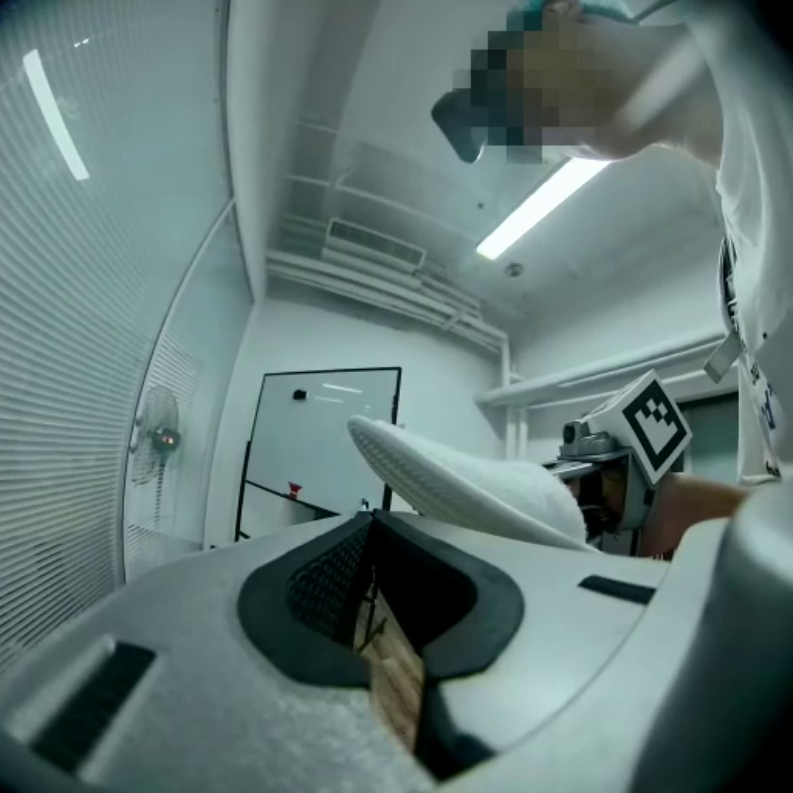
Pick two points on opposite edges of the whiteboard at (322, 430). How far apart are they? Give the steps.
Physical span ~ 84.1 cm
Edges: (312, 503), (330, 373)
Span in pixels = sqrt((330 - 312)**2 + (503 - 373)**2) = 131 px
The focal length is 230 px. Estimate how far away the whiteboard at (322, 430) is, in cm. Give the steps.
Depth = focal length * physical span / span in pixels = 230 * 84.1 / 131 = 147.7 cm
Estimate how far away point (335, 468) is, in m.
1.34
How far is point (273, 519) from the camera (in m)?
1.88
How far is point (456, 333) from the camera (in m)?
2.87
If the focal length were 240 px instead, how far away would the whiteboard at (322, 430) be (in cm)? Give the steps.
Depth = focal length * physical span / span in pixels = 240 * 84.1 / 131 = 154.1 cm
